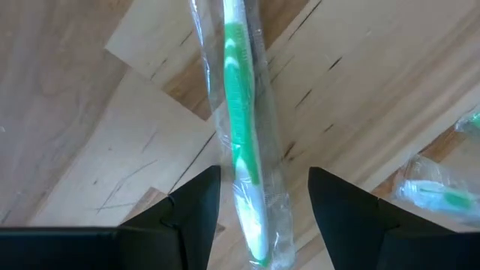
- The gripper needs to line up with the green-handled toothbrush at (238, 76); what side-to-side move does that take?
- left by 11mm
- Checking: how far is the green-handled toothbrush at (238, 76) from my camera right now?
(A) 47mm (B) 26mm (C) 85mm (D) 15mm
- (C)
